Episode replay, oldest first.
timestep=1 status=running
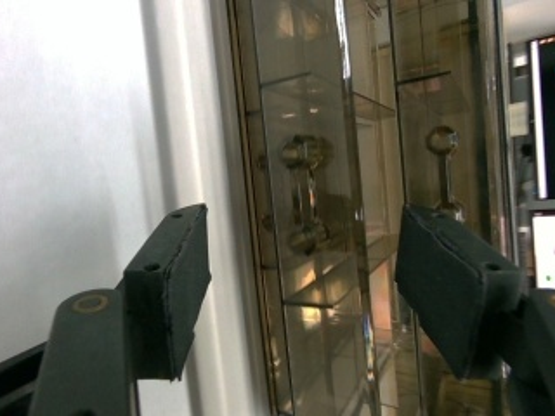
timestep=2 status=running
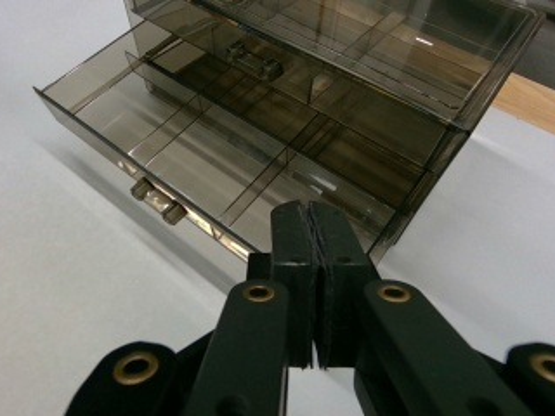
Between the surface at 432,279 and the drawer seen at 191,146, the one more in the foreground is the surface at 432,279.
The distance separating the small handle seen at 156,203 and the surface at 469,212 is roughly 21.0 cm.
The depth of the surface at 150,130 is 29.5 cm.
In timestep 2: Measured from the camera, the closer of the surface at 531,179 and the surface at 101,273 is the surface at 101,273.
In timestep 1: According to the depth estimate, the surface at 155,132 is 13.2 cm from the camera.
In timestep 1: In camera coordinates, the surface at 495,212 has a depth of 12.5 cm.
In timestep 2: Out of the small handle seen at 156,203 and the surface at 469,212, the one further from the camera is the surface at 469,212.
